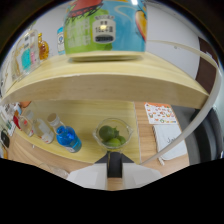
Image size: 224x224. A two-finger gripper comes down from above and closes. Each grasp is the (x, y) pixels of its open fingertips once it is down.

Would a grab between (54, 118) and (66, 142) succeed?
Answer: Yes

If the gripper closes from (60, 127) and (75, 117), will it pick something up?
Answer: No

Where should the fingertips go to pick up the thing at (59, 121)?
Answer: [[47, 142], [76, 118]]

